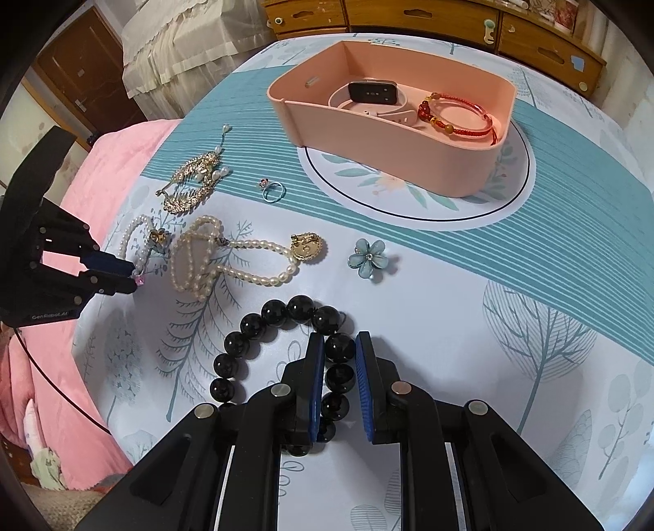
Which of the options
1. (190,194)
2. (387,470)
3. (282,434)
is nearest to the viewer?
(282,434)

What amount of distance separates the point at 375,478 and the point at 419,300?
104 mm

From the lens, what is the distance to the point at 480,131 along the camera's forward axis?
0.147 metres

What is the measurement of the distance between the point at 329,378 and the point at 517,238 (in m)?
0.142

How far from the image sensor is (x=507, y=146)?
151 millimetres

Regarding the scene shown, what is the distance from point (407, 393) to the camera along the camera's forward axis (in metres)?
0.075

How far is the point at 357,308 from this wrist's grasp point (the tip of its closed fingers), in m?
0.024

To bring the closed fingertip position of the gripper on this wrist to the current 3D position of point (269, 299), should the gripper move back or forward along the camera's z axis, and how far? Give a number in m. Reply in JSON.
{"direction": "forward", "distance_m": 0.019}

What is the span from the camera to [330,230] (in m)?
0.154

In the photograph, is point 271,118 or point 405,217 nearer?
point 405,217

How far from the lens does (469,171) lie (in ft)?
0.390

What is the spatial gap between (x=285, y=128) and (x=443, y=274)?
0.530 feet

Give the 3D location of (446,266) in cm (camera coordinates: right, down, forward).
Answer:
(6.2, -0.8, 13.4)

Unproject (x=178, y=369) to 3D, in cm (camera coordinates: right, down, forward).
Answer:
(-11.4, 6.4, 14.6)

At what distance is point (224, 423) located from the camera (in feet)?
0.209

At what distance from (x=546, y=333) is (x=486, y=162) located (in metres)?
0.106

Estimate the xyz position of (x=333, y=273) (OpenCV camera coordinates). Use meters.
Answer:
(-0.002, -0.004, 0.145)

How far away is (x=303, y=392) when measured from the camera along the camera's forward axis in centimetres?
7.7

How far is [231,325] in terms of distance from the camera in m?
0.148

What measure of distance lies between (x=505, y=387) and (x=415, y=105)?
23.0 cm

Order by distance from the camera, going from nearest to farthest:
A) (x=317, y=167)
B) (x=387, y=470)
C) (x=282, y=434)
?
1. (x=282, y=434)
2. (x=387, y=470)
3. (x=317, y=167)

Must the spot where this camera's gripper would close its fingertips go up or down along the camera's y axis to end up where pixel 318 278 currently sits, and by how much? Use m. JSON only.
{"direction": "up", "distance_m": 0.037}

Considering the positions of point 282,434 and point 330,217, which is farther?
point 330,217

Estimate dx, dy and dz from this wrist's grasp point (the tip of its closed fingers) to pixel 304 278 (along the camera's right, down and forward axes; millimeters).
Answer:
(-21, -37, 18)

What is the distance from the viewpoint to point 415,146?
4.75 inches

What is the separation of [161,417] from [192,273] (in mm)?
119

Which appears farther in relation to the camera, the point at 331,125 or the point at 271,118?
the point at 271,118
